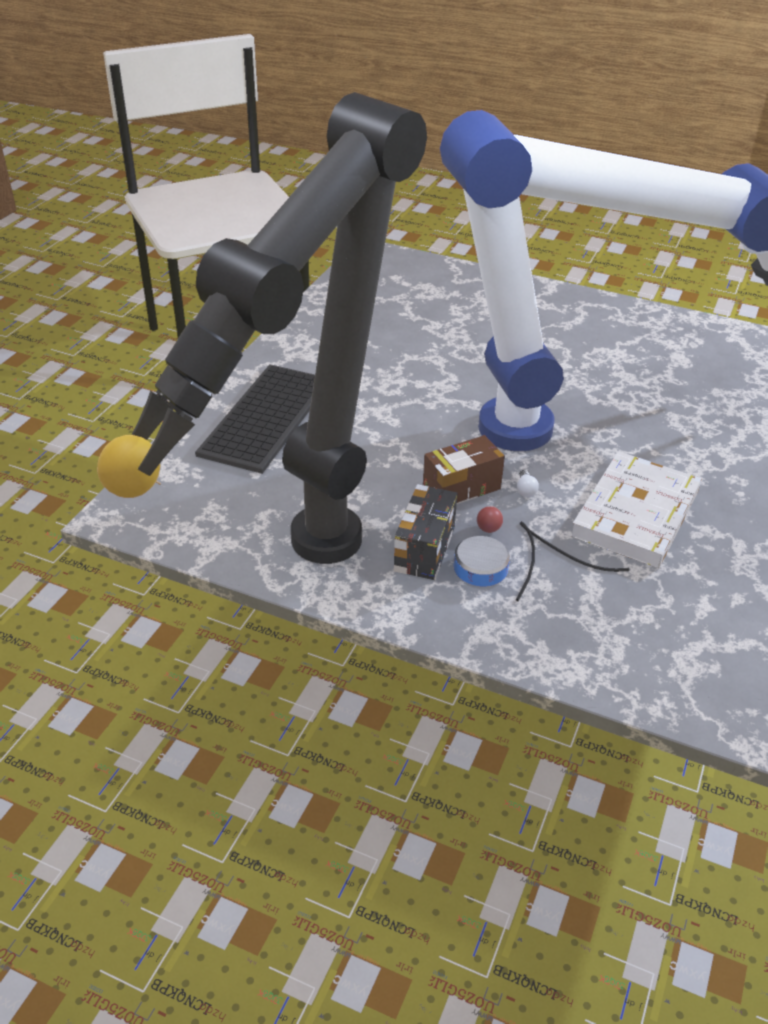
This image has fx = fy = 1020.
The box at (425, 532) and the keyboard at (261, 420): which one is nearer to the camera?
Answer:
box
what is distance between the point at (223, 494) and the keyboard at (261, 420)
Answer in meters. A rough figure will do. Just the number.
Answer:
0.2
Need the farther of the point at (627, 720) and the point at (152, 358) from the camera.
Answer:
point at (152, 358)
